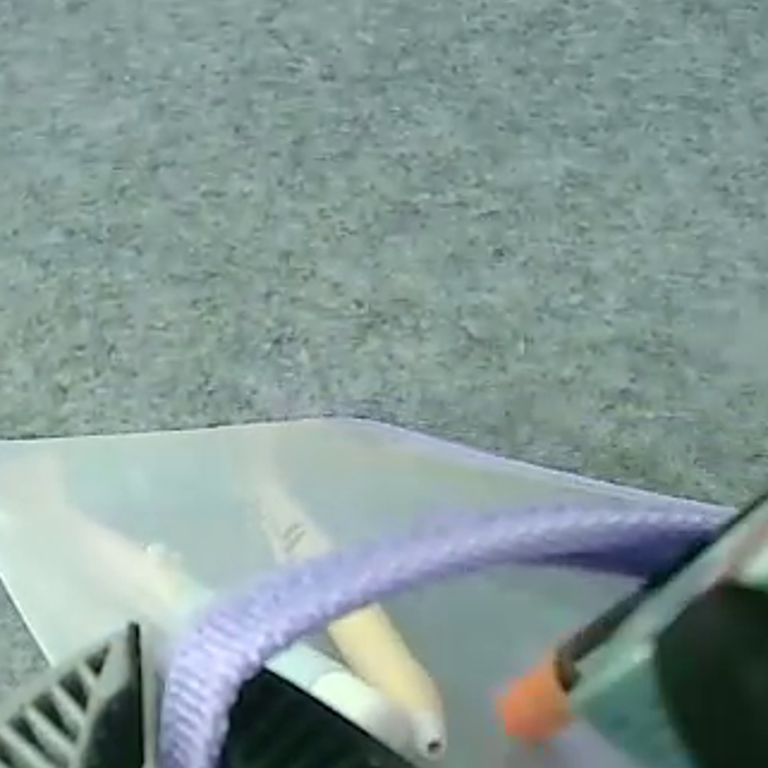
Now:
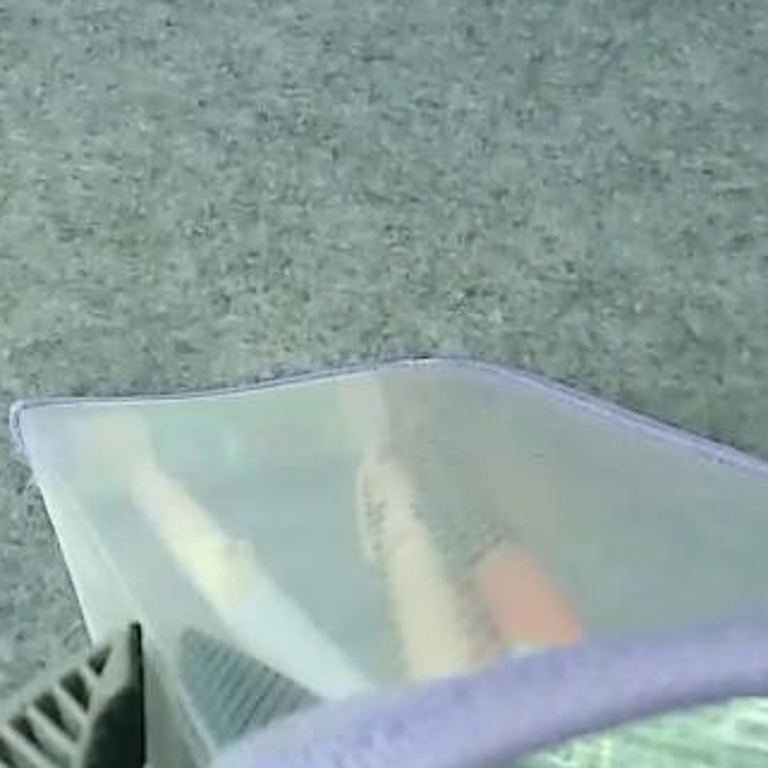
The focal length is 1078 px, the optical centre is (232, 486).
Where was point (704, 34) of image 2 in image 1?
[435, 95]
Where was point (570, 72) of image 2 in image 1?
[329, 146]
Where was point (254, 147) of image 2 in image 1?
[66, 258]
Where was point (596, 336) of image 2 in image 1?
[393, 356]
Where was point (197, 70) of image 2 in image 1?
[7, 205]
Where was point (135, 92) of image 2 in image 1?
out of view
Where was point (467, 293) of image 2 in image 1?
[274, 342]
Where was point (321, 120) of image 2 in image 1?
[122, 225]
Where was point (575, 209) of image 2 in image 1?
[354, 255]
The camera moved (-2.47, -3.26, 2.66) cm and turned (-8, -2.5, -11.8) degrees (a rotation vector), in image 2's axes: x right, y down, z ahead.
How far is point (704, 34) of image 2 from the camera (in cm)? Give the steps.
Match in image 1: (435, 95)
Lens distortion: small
Without the rotation = (435, 95) rotated by (8, 2.5, 11.8) degrees = (596, -30)
Parallax in x = 596 - 704 = -108 px
Pixels from centre = 596 - 232 = 364 px
Depth = (focal length × move right - pixels from centre × move ahead) / parallax = (1078 × (-2.47) - 364 × 2.66) / (-108) = (-2662.66 - 968.24) / (-108) = -3630.9 / (-108) = 33.6 cm
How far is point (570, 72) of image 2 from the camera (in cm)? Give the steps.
Match in image 1: (329, 146)
Lens distortion: small
Without the rotation = (329, 146) rotated by (8, 2.5, 11.8) degrees = (471, 4)
Parallax in x = 471 - 570 = -99 px
Pixels from centre = 471 - 232 = 239 px
Depth = (focal length × move right - pixels from centre × move ahead) / parallax = (1078 × (-2.47) - 239 × 2.66) / (-99) = (-2662.66 - 635.74) / (-99) = -3298.4 / (-99) = 33.3 cm
